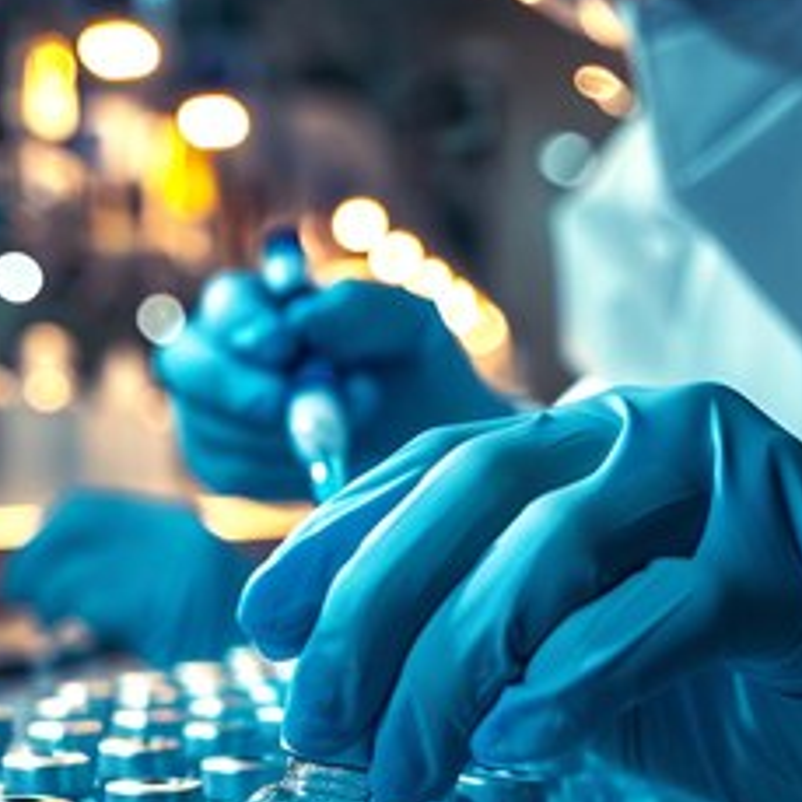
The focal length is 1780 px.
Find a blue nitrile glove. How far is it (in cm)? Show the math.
Location: (267, 355)
Opposite edges: (169, 390), (471, 362)
Apparent size = √((471 - 169)² + (390 - 362)²) = 303 px
True size ≈ 10.5 cm
Depth = focal length · true size / apparent size = 1780 · 10.5 / 303 = 61.7 cm
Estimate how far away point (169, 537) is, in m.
0.71
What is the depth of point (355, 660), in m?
0.30
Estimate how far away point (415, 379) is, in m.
0.62
